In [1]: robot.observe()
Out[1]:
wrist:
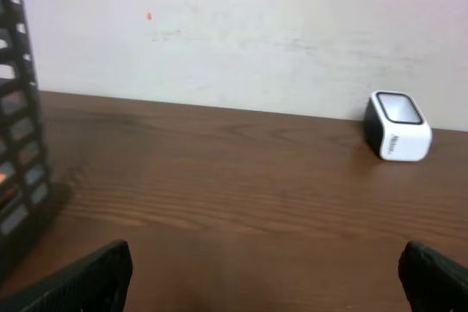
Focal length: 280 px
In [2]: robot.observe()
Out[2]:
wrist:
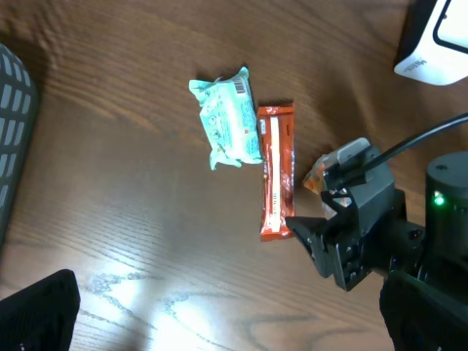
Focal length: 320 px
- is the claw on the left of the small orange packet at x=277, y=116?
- yes
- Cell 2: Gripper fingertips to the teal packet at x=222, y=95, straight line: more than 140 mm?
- yes
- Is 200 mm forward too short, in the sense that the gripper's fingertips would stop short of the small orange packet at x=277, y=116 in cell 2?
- yes
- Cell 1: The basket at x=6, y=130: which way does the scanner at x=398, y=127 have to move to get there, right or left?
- left
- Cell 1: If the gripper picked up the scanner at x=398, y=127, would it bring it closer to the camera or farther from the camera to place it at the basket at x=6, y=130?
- closer
